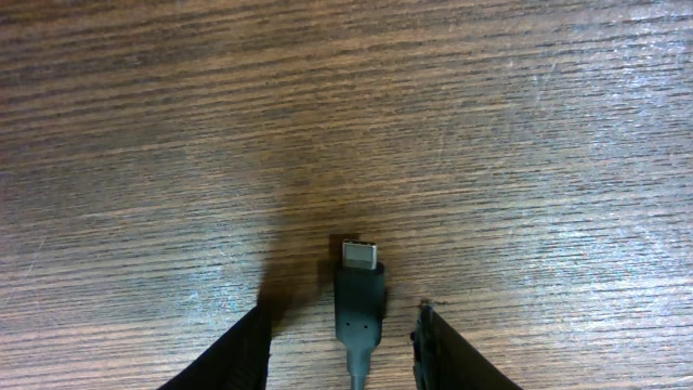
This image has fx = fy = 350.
Tell me the distance from the camera to the spot at pixel (371, 302). Answer in cm. Leave out the unit.
8.7
The spot at pixel (31, 76) is how far from the camera? Answer in cm. Leave out the unit.
7.4
Tell me if the spot at pixel (269, 325) is beyond 12 centimeters from the camera.
nope
Report the depth value at the spot at pixel (662, 165). Answer in cm. Leave out the unit.
7.9
Depth to the spot at pixel (364, 189), please. Answer in cm. Leave out the unit.
8.2
What is the distance between the camera and the spot at pixel (495, 301)? Answer in cm. Leave out the unit.
9.2
